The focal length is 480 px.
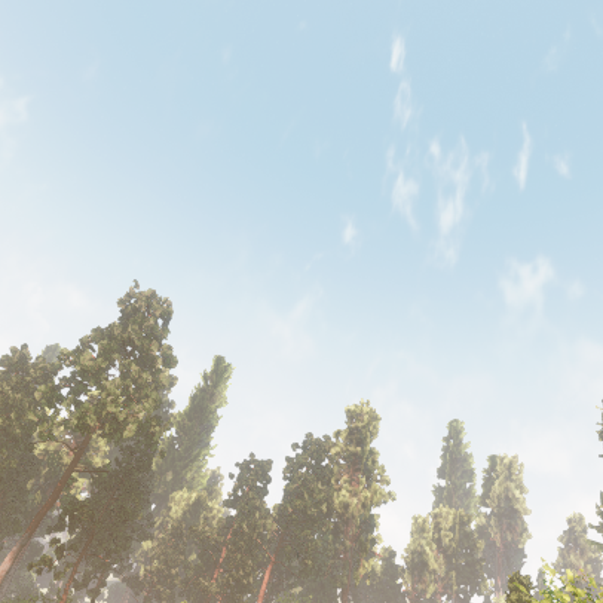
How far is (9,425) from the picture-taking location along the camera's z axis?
222ft

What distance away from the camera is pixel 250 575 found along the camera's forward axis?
70945 millimetres

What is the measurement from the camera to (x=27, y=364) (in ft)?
246

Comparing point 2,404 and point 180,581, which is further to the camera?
point 180,581

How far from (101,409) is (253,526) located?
30.1 m

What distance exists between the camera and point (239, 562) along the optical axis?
236ft

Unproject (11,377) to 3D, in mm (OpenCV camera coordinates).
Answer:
(-43018, 12026, 72544)

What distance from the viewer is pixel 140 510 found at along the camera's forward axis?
67.9 metres

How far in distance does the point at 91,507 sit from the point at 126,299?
32960 millimetres

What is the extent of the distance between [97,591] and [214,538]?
728 inches

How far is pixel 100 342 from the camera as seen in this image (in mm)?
72283

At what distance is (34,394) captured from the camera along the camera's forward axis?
66845 mm

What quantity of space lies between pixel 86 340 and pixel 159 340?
10.7 meters

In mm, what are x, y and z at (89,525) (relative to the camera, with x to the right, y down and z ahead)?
(-28525, 30714, 63676)

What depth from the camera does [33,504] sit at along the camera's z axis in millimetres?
75742

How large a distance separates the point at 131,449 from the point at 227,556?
912 inches

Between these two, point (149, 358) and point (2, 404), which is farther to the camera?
point (149, 358)

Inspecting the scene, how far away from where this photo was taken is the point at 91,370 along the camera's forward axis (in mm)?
73156

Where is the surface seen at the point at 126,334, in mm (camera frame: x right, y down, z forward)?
(-27376, 5942, 76478)

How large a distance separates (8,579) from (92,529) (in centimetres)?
2156
